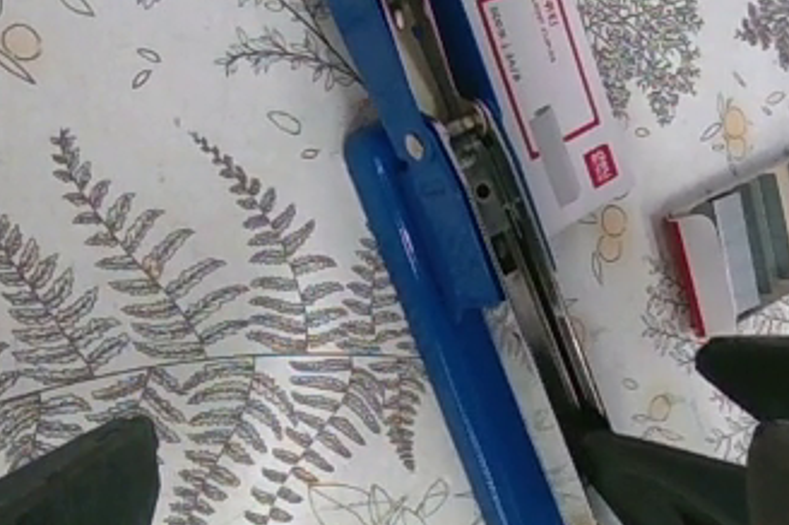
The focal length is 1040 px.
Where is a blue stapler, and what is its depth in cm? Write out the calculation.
Location: (431, 167)
Opposite edges: (360, 192), (503, 141)
Size in pixels = sqrt((503 - 360)^2 + (192 - 141)^2) = 152 px
Physical size ≈ 3.6 cm
Depth = focal length * physical size / size in pixels = 1040 * 3.6 / 152 = 24.6 cm
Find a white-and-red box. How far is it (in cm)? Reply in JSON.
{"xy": [559, 126], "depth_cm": 27.1}
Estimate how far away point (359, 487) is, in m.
0.25
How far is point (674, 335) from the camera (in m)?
0.31
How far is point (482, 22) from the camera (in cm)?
25.5
